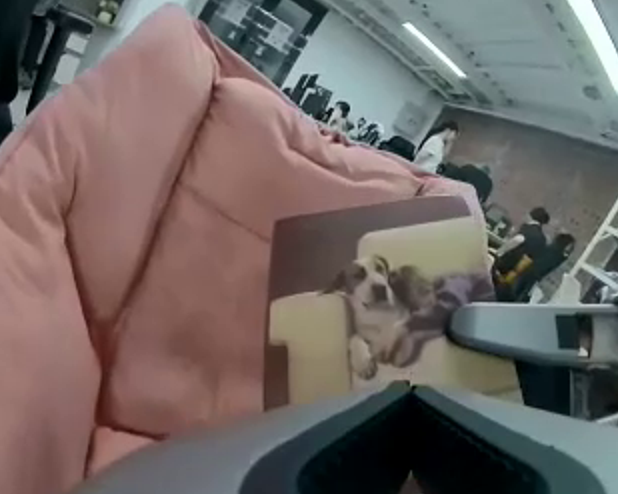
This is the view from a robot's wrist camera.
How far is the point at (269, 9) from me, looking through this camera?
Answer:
About 171.9 inches from the camera.
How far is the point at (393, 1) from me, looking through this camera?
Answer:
About 130.3 inches from the camera.
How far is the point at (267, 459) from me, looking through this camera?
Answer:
About 2.7 inches from the camera.
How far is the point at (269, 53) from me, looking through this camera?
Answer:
About 185.3 inches from the camera.
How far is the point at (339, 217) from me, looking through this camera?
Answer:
About 9.0 inches from the camera.
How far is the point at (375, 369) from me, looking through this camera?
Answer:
About 6.9 inches from the camera.
